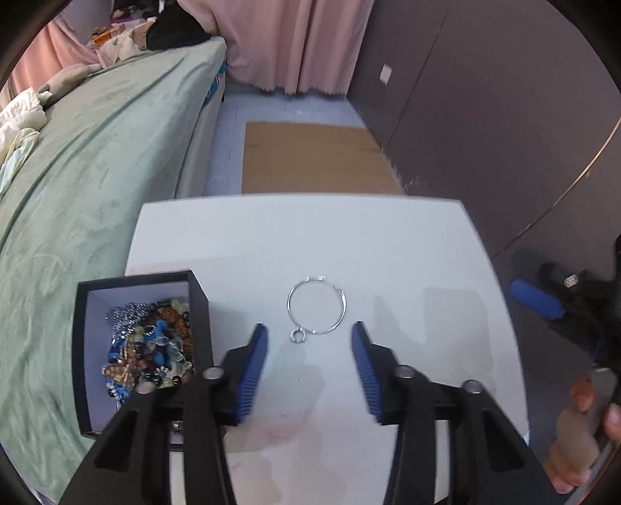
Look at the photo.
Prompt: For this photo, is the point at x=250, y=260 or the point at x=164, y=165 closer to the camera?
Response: The point at x=250, y=260

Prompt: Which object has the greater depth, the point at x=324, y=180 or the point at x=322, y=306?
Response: The point at x=324, y=180

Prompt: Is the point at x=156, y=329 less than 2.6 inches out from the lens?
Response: No

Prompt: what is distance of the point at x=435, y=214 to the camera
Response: 11.7 inches

